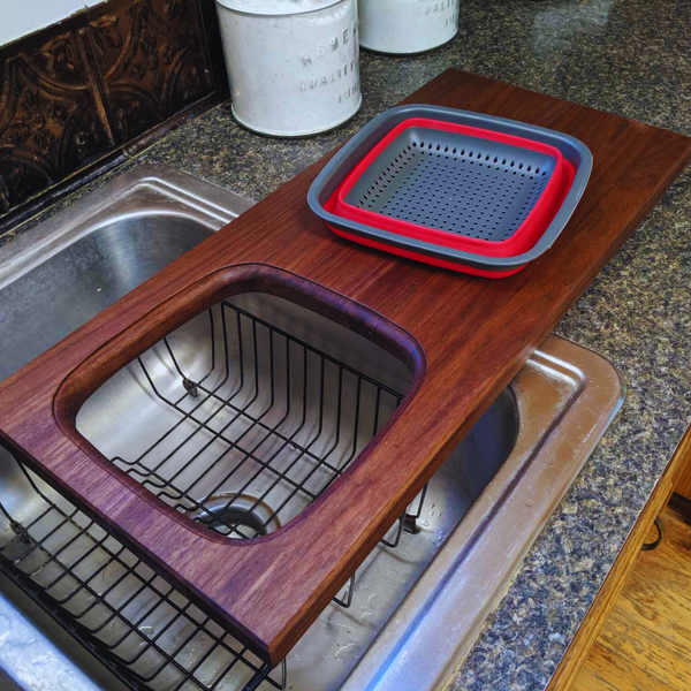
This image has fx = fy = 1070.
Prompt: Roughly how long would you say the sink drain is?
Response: 3.9in

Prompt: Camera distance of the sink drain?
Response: 48.6in

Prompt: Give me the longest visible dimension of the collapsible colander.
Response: 11.5in

